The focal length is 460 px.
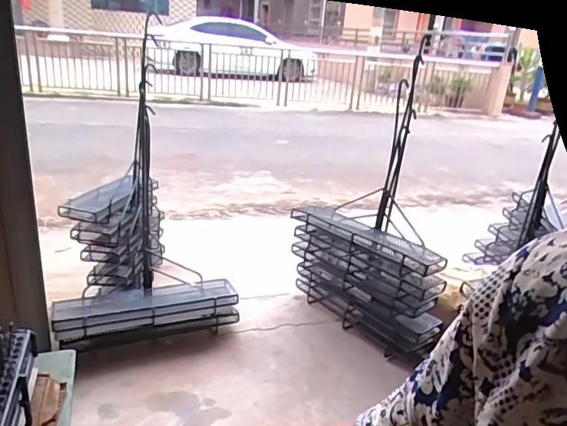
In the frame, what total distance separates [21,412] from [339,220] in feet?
4.73

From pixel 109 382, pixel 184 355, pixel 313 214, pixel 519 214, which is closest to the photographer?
pixel 109 382

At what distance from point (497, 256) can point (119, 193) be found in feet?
6.00

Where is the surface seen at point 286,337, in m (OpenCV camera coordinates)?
(0.013, 0.486, 1.790)

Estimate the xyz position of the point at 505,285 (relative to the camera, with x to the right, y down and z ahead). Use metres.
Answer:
(0.129, 0.042, 0.267)

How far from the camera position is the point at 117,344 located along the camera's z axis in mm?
1583

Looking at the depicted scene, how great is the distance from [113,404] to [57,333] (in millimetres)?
300

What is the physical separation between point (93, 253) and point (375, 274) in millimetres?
1115

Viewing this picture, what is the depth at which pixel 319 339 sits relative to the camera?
1.80 meters

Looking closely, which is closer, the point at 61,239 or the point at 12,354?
the point at 12,354

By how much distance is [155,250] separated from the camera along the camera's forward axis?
2.26 metres

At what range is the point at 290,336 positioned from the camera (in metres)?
1.80

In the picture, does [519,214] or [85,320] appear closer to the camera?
[85,320]

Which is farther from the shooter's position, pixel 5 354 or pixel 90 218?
pixel 90 218

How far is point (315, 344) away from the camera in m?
1.76

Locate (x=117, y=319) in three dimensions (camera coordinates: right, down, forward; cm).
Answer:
(-56.6, 36.2, 156.3)

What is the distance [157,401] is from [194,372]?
180mm

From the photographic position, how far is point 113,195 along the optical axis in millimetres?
2062

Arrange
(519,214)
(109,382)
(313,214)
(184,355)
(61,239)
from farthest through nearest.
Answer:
1. (61,239)
2. (519,214)
3. (313,214)
4. (184,355)
5. (109,382)

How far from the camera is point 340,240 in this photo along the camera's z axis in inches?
73.15

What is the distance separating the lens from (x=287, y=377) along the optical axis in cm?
157.9

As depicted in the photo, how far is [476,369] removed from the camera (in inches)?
10.96

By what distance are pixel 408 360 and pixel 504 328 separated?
1480 millimetres
